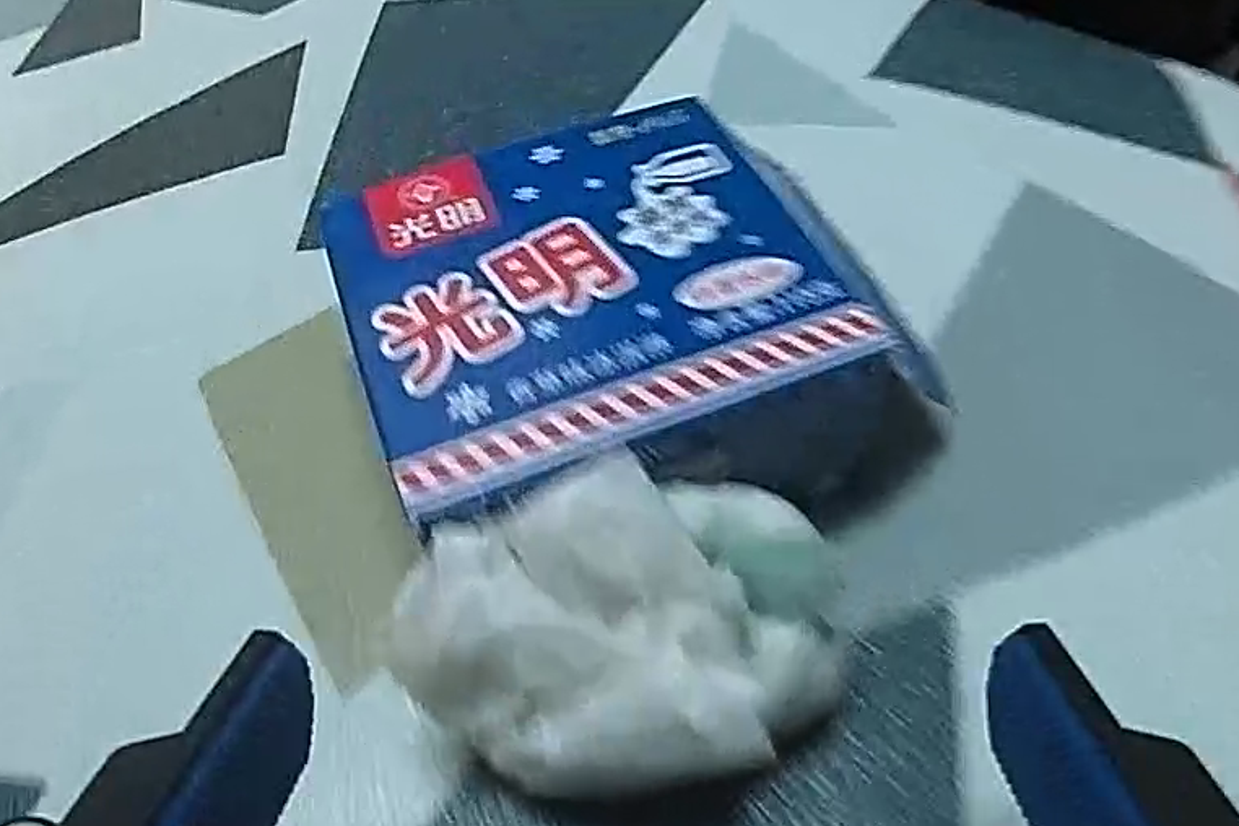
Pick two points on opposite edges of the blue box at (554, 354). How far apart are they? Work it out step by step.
Actual size ≈ 8.6 cm
Edge pixels: (370, 403), (866, 274)
Apparent size = √((866 - 370)² + (403 - 274)²) = 513 px
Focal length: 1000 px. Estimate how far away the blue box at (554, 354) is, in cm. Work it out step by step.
Depth = focal length · actual size / apparent size = 1000 · 8.6 / 513 = 16.8 cm
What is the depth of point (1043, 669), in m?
0.10
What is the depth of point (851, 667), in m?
0.17
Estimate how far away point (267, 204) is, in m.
0.25
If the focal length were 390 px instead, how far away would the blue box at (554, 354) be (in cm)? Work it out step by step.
Depth = focal length · actual size / apparent size = 390 · 8.6 / 513 = 6.5 cm
